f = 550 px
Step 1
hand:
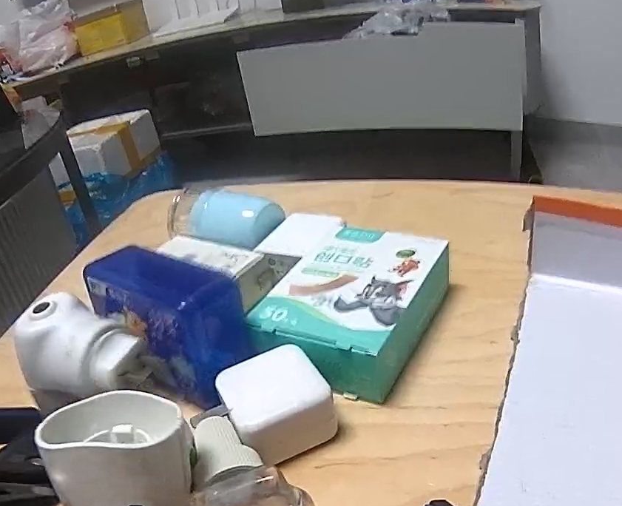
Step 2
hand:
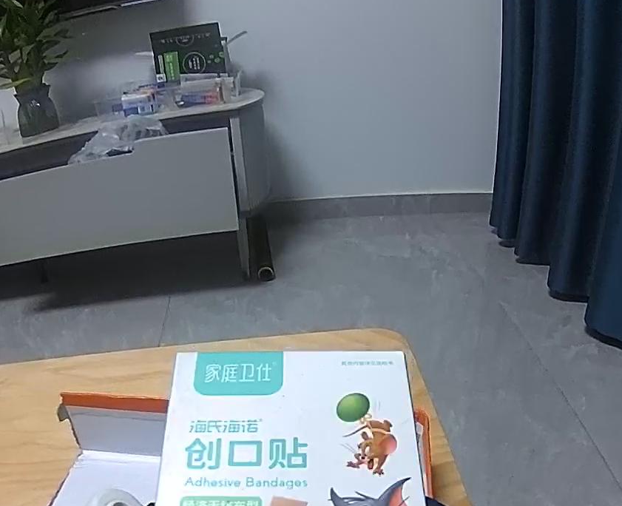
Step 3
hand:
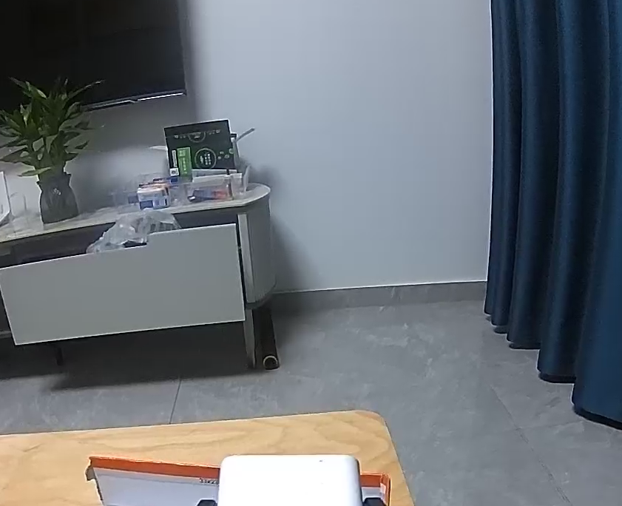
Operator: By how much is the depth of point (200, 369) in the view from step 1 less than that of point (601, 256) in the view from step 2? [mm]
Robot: 868 mm
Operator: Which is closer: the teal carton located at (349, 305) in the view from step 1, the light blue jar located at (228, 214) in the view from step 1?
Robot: The teal carton
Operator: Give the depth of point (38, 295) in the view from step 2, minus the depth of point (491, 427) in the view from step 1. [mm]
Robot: 1192 mm
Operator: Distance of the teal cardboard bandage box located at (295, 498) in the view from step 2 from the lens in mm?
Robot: 113 mm
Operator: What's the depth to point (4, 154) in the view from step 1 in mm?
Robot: 586 mm
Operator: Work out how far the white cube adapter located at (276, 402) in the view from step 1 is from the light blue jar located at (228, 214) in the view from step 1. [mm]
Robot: 160 mm
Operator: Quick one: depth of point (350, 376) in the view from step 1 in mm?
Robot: 233 mm
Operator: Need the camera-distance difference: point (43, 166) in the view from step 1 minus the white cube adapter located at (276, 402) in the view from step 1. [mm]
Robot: 393 mm
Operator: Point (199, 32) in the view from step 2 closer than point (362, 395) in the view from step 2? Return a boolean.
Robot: False
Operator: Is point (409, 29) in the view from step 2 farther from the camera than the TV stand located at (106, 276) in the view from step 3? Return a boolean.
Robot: True
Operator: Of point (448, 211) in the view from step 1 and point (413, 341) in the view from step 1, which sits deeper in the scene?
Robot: Point (448, 211) in the view from step 1
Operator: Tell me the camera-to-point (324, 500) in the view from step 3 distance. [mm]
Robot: 119 mm
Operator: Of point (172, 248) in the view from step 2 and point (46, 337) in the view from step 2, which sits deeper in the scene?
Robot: Point (172, 248) in the view from step 2
